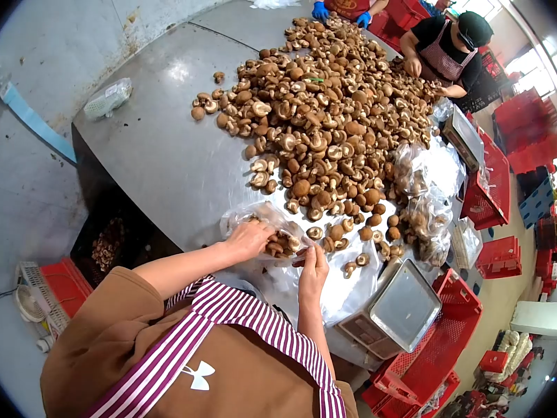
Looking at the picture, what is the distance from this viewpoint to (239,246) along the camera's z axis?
481 millimetres

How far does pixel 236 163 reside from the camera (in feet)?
2.22

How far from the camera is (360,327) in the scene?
1.995ft

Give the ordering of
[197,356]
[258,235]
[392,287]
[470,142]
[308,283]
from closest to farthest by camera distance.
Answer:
[197,356]
[308,283]
[258,235]
[392,287]
[470,142]

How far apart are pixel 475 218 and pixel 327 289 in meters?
1.29

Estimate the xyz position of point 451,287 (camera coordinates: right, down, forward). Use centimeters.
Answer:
(85.3, 38.7, 73.5)

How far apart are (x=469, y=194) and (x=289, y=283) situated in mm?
1176

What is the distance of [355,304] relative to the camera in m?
0.61

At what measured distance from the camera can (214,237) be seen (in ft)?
2.09

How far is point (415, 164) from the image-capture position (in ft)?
2.09

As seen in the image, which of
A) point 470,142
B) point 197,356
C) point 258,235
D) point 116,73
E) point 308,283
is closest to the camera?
point 197,356

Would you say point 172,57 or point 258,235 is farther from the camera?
point 172,57

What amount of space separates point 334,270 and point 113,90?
1.05 m

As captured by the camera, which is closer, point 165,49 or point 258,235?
point 258,235

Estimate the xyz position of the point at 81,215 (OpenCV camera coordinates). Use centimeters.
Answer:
(-127.9, 4.3, 94.3)

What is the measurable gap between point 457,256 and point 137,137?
2639 millimetres

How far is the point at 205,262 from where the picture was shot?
1.398ft

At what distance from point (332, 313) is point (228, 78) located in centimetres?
92.1

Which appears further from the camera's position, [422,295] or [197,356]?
[422,295]

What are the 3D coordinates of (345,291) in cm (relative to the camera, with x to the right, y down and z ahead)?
(22.5, 27.3, 65.2)

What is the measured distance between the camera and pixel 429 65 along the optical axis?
2.712ft

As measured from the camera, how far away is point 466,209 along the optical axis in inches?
38.29

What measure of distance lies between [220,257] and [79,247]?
139.0cm
